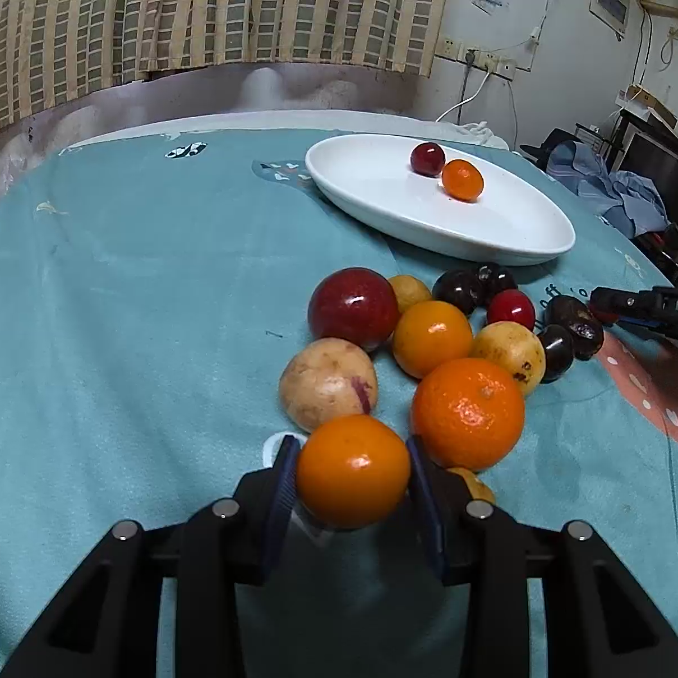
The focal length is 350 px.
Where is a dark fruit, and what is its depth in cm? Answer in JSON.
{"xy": [567, 312], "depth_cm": 18.5}
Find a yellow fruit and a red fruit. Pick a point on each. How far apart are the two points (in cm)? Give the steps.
Yellow fruit: at (508, 345), depth ≈ 14.4 cm
Red fruit: at (352, 304), depth ≈ 14.1 cm
Gap across the image ≈ 7.2 cm
Depth gap = 14.4 - 14.1 = 0.3 cm
Distance = sqrt(gap across the image^2 + depth gap^2) = sqrt(7.2^2 + 0.3^2) = 7.2 cm
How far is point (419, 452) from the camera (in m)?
0.10
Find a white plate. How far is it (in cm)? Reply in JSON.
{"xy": [514, 226], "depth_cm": 29.3}
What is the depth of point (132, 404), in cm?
12.6
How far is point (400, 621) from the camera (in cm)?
9.0
